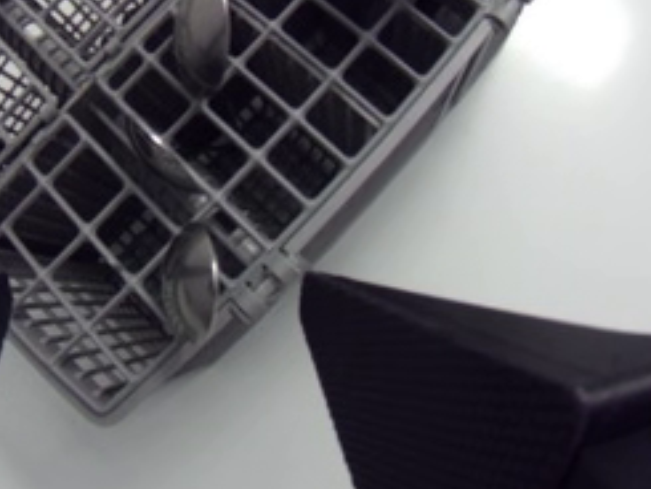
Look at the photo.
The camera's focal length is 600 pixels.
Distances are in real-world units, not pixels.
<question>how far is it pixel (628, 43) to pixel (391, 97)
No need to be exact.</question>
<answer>roughly 19 centimetres</answer>
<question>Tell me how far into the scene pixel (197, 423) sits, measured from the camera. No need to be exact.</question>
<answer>roughly 26 centimetres</answer>
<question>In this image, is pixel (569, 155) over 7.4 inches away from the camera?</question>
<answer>yes</answer>
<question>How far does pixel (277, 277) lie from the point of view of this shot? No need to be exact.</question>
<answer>roughly 15 centimetres</answer>
